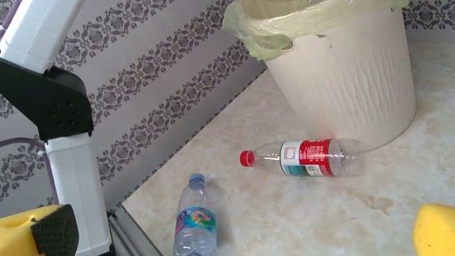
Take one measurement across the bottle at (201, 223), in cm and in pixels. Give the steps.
Actual size ≈ 6.4 cm
Edges: (176, 223), (215, 223)
Size in pixels = 215 - 176 = 39 px
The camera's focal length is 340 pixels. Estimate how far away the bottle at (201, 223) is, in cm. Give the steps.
Distance from the camera = focal length × actual size / size in pixels = 340 × 6.4 / 39 = 55.8 cm
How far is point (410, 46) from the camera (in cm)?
79.5
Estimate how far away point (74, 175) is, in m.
0.45
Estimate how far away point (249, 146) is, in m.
0.77
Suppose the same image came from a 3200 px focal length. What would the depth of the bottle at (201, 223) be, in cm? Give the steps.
Distance from the camera = focal length × actual size / size in pixels = 3200 × 6.4 / 39 = 525.1 cm
